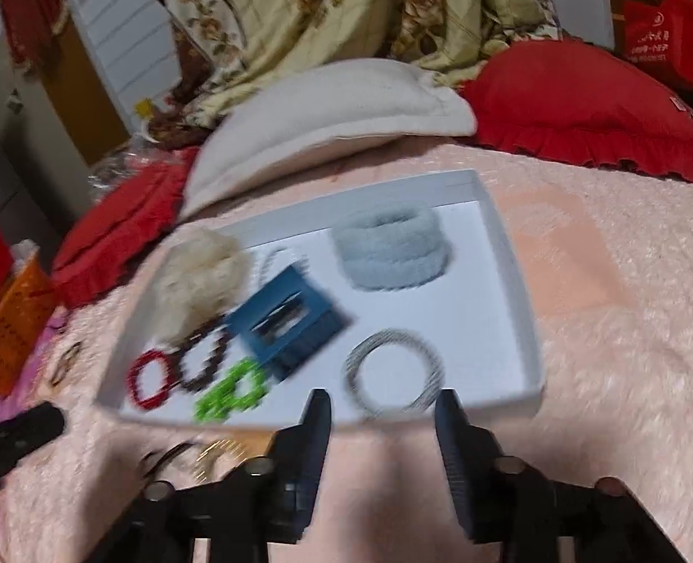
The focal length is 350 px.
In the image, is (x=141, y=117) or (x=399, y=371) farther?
(x=141, y=117)

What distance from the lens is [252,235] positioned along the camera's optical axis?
0.35 meters

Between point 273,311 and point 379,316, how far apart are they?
0.231 feet

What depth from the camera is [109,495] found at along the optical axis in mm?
194

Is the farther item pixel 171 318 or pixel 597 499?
pixel 171 318

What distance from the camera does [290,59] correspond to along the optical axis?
0.78 metres

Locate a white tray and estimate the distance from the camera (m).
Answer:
[509,273], 0.202 m

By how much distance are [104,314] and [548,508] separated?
518 mm

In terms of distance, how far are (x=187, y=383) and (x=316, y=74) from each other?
42.6 cm

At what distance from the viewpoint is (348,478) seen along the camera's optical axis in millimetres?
162

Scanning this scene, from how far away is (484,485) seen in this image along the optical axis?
0.07 meters

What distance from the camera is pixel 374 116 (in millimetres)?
360

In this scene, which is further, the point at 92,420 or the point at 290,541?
the point at 92,420

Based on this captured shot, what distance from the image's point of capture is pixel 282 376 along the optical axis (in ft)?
0.72

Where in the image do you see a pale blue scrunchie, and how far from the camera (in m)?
(391, 248), 0.225 m

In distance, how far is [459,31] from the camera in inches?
27.03

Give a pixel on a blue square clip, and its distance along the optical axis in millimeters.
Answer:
(290, 326), 225 millimeters

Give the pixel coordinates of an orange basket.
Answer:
(8, 340)

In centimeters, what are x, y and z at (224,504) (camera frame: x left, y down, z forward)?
(2.7, 4.6, 5.9)

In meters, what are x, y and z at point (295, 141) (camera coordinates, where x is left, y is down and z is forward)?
(0.062, -0.168, 0.388)

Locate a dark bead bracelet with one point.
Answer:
(205,360)

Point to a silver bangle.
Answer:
[395,377]

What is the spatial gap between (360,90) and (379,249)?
24.8cm
